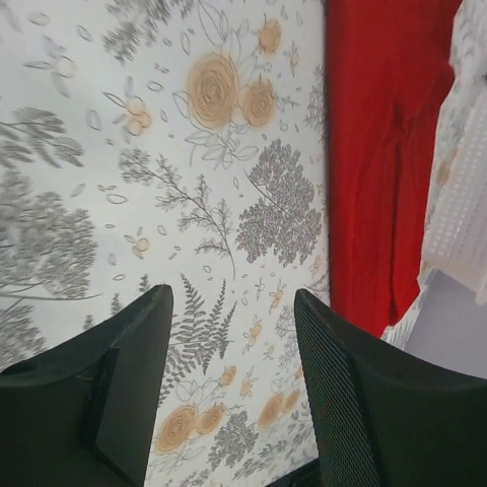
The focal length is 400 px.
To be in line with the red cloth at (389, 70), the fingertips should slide 13.2 centimetres to the right.
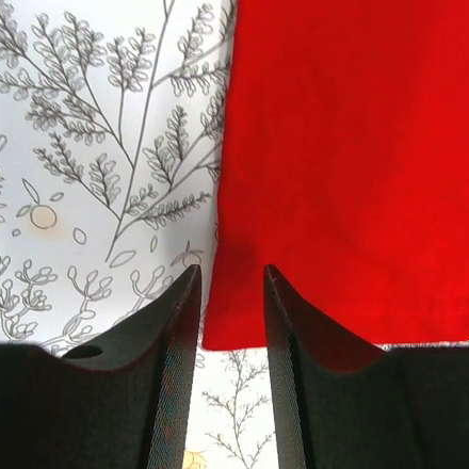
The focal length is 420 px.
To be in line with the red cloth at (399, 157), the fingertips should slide 6.0 centimetres to the right.
